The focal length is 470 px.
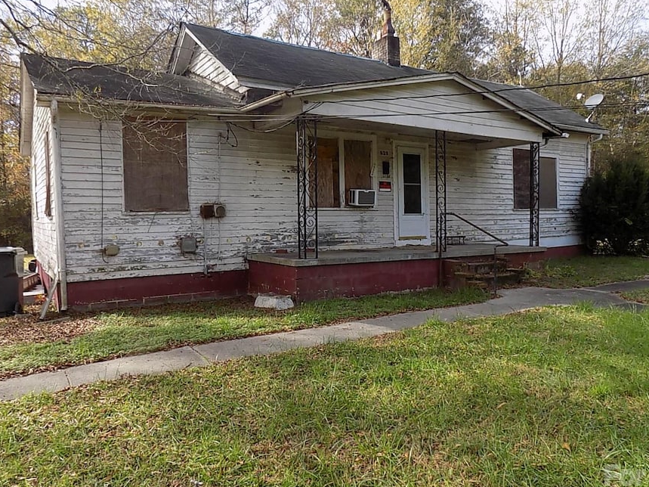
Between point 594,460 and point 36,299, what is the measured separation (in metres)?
8.60

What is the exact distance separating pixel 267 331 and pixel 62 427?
2703mm

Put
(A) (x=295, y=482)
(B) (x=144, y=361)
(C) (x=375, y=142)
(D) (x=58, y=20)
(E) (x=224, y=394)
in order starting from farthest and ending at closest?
(C) (x=375, y=142)
(D) (x=58, y=20)
(B) (x=144, y=361)
(E) (x=224, y=394)
(A) (x=295, y=482)

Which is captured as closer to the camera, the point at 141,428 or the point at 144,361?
the point at 141,428

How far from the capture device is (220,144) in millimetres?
7758

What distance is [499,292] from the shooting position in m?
7.92

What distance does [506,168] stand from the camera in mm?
11232

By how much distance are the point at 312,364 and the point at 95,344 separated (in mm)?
2479

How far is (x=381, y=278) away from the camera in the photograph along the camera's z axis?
302 inches

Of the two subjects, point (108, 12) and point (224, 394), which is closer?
point (224, 394)

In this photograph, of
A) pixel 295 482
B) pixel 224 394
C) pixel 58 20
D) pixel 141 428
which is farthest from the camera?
pixel 58 20

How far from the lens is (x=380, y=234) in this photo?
9448mm

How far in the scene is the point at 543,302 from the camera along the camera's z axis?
22.6 ft

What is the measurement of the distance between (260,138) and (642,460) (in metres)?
7.01

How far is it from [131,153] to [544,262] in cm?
850

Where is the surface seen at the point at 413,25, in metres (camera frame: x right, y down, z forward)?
(4.50, -10.96, 23.30)

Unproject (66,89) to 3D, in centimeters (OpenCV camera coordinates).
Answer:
(-344, -205, 636)

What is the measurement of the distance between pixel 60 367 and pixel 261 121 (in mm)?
4817

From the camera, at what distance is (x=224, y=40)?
9482 millimetres

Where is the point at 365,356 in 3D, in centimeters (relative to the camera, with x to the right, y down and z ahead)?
(38, 105, 433)

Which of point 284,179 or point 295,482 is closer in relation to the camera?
point 295,482

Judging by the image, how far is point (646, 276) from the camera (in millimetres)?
9158

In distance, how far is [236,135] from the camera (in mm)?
7893
